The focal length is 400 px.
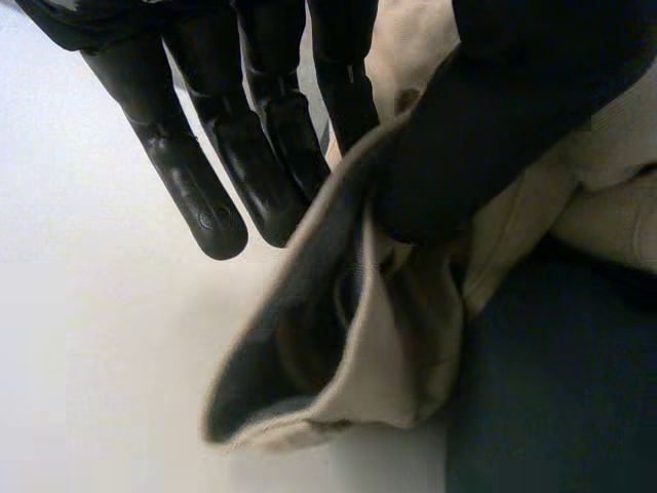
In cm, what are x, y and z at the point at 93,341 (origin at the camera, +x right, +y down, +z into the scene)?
(-16.3, 6.3, 27.7)

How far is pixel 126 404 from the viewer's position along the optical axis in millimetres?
260

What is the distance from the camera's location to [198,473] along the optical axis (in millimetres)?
245

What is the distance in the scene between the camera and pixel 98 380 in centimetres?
26.5

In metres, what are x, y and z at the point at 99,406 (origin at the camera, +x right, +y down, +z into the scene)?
(-0.149, 0.101, 0.258)

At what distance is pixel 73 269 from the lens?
298 millimetres

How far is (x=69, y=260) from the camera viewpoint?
0.301 meters

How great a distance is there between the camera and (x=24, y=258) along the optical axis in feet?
0.982

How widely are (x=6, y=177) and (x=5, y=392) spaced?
0.179m

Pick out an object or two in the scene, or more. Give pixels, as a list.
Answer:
- dark garment (554, 390)

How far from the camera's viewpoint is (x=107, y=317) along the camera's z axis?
285 millimetres

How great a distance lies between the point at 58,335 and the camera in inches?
10.89

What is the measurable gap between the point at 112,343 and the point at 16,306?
7.6 centimetres

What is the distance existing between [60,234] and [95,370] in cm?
11.4
